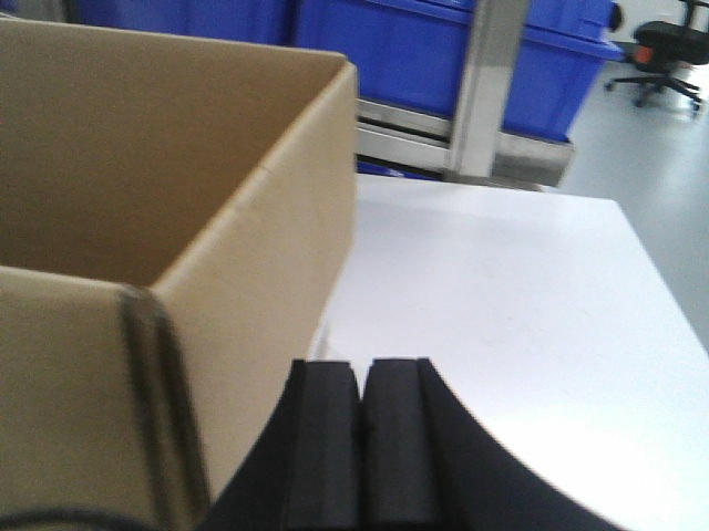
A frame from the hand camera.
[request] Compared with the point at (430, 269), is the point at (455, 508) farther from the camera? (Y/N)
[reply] N
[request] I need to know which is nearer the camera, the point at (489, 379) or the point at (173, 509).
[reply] point at (173, 509)
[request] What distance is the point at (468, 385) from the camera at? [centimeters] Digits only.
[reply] 47.7
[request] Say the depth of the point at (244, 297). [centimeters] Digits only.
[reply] 20.4
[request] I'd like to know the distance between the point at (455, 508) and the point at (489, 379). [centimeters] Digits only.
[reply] 44.0
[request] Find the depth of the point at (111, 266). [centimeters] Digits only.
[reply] 47.9
